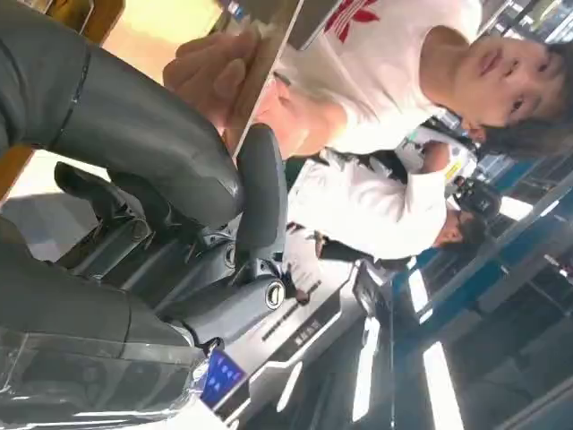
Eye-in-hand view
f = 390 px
- How much distance separates the camera from pixel (x=395, y=63), in cm? A rough figure will do.
- 77 cm
- So how far away from us is pixel (x=67, y=203) in this picture, in cm? A rough figure will do.
- 142 cm
- Estimate the true distance between pixel (x=402, y=73) and pixel (x=175, y=40). Measure in cm. A rough figure will do.
- 44 cm
- Find the depth of pixel (x=174, y=33). Measure in cm. A rough figure will do.
- 56 cm
- Work out how far pixel (x=407, y=63) is from pixel (x=395, y=63). Measure in cm. A rough figure will do.
- 2 cm
- From this vantage point, how far off is pixel (x=175, y=40), in cm? A rough figure will do.
- 57 cm
